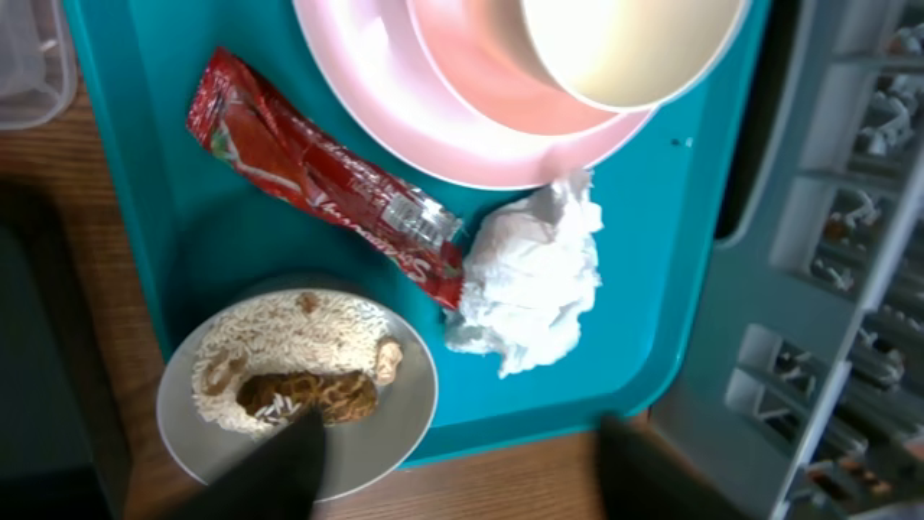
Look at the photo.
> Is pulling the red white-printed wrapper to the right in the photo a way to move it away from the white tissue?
No.
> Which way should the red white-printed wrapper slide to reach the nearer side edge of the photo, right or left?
Left.
